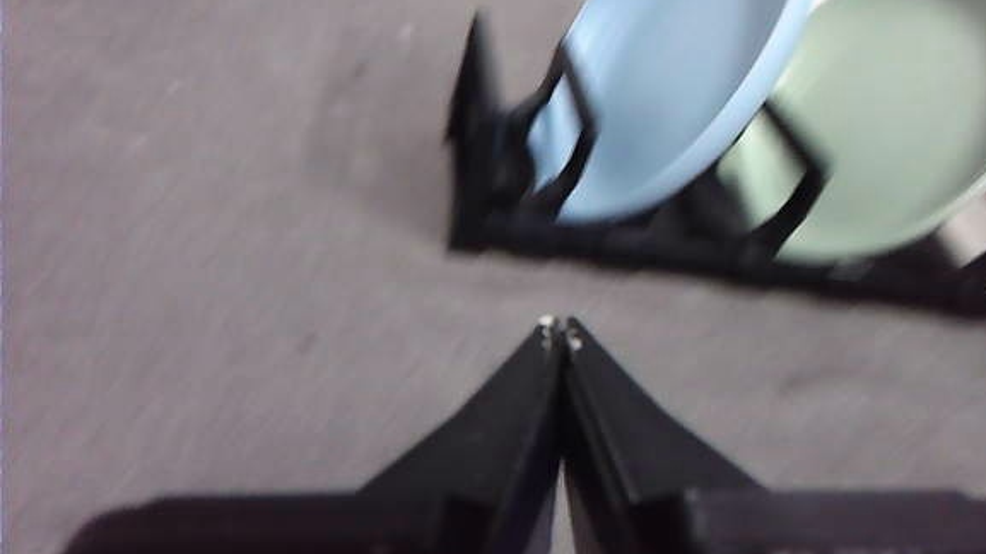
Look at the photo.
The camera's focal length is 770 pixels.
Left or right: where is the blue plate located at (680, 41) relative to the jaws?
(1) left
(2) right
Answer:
(2) right
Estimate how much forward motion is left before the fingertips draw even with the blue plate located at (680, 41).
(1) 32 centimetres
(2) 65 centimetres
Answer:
(1) 32 centimetres
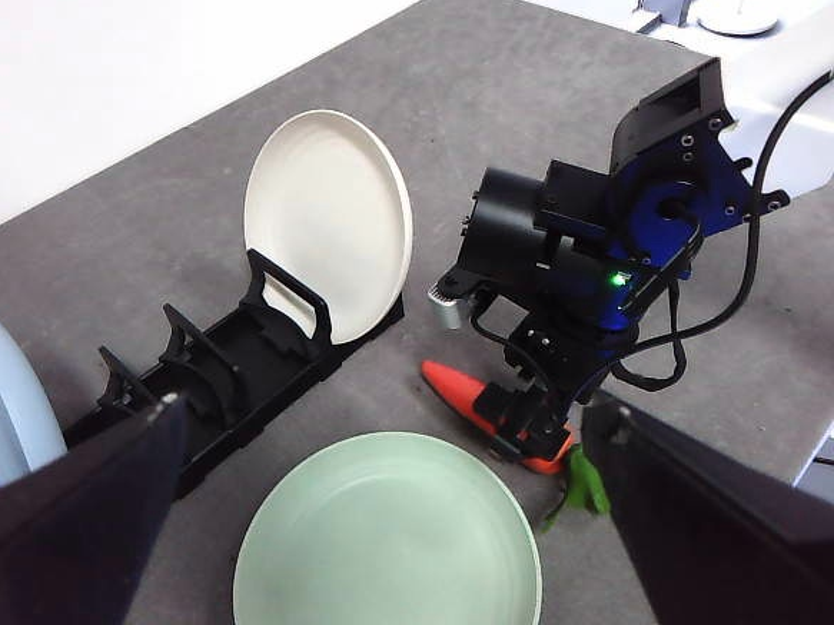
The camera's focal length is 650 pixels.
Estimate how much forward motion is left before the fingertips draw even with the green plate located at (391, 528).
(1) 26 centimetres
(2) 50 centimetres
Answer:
(1) 26 centimetres
